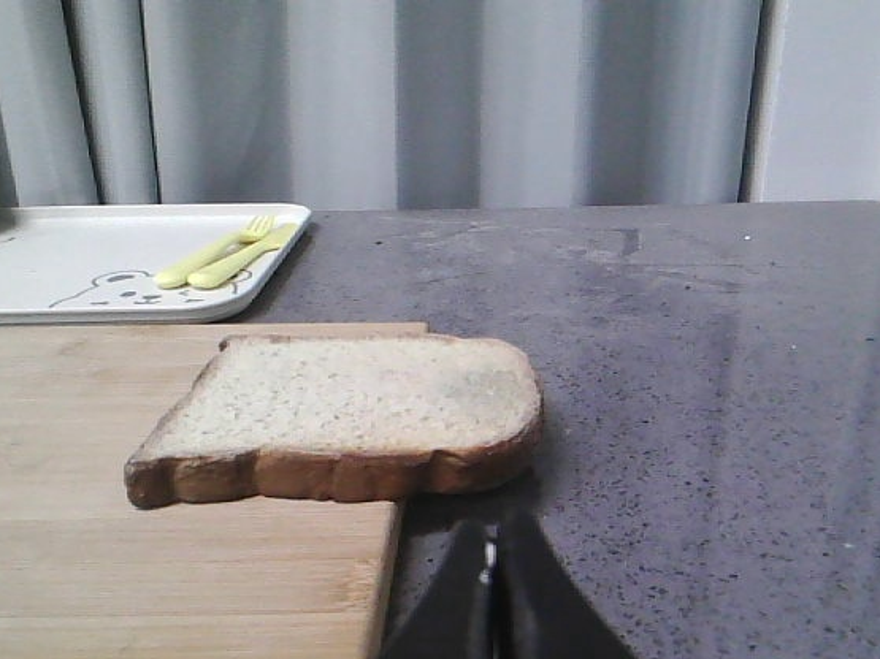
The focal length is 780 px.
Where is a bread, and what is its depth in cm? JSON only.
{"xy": [297, 419], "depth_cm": 28.3}
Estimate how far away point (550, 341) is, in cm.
43.2
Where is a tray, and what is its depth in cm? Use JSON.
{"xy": [68, 262], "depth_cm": 57.0}
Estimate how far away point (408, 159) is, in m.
0.733
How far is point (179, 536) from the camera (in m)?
0.248
